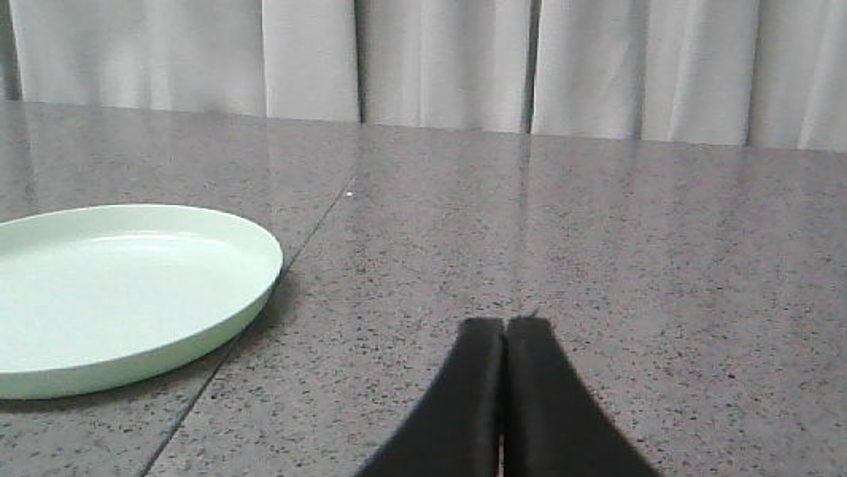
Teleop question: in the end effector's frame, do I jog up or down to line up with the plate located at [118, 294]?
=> down
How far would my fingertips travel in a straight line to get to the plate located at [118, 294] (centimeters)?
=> 35.0
